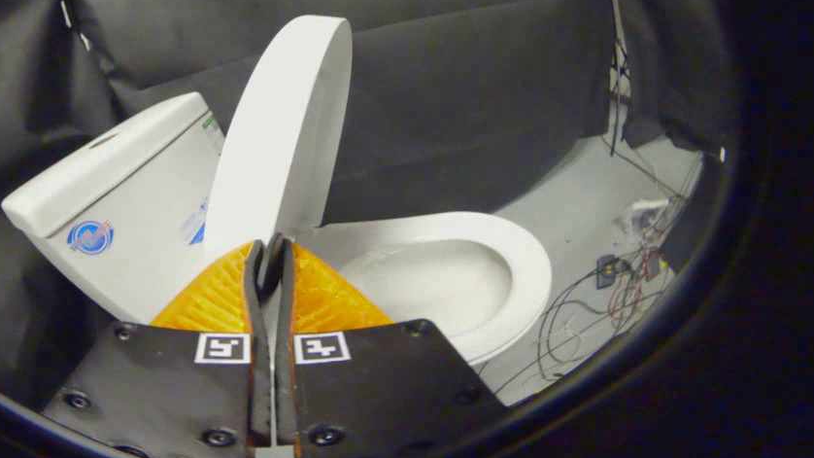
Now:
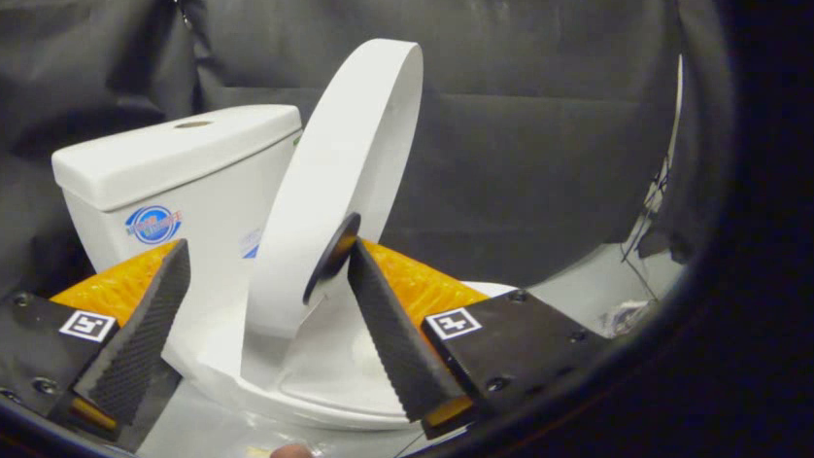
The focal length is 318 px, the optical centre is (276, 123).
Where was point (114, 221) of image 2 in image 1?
[57, 243]
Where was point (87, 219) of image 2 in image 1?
[45, 248]
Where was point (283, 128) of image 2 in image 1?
[187, 117]
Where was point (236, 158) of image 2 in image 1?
[144, 159]
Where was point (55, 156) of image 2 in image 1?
[3, 204]
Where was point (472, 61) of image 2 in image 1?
[365, 0]
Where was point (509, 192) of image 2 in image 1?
[450, 114]
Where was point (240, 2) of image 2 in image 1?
[128, 7]
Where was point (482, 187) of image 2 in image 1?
[419, 116]
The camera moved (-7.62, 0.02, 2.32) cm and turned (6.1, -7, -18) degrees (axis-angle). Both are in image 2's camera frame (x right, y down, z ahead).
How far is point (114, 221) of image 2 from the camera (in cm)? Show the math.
In image 1: (57, 243)
Lens distortion: too large to triangulate
Depth by eye ≈ 20.4 cm
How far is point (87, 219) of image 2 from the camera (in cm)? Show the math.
In image 1: (45, 248)
Lens distortion: too large to triangulate
Depth by eye ≈ 22.3 cm
